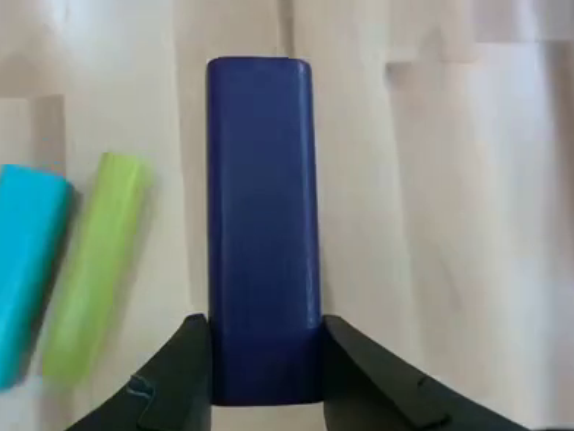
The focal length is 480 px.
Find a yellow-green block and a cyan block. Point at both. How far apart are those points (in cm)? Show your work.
Yellow-green block: pixel (97, 264), depth: about 16.2 cm
Cyan block: pixel (2, 293), depth: about 15.7 cm
Difference across the image: about 3.2 cm
Depth difference = 16.2 - 15.7 = 0.5 cm
Straight-line distance = sqrt(difference across the image^2 + depth difference^2) = sqrt(3.2^2 + 0.5^2) = 3.2 cm
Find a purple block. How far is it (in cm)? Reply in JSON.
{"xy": [261, 220], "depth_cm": 10.3}
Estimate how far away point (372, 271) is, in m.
0.188
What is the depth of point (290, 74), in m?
0.108
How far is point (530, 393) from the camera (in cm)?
18.8
